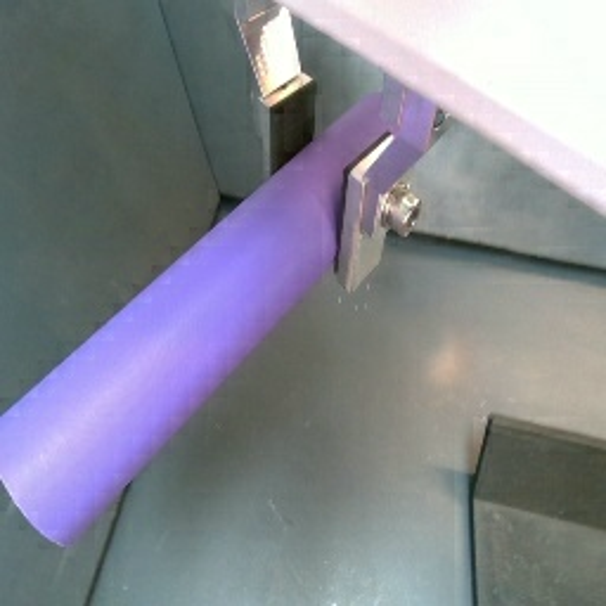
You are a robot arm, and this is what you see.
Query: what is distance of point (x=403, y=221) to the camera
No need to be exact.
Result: 12cm
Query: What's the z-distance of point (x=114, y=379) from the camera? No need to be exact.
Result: 11cm
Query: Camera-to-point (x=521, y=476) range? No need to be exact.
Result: 21cm
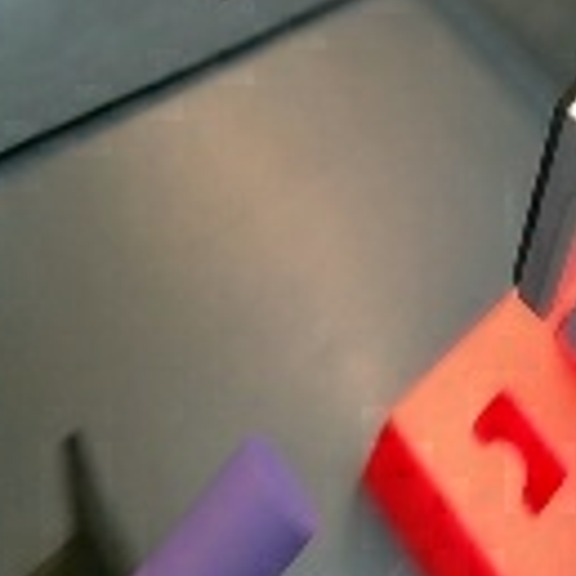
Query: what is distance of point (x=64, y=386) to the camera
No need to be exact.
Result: 35cm
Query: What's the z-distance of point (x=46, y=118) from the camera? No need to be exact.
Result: 41cm
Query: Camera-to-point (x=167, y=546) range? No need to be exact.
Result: 23cm
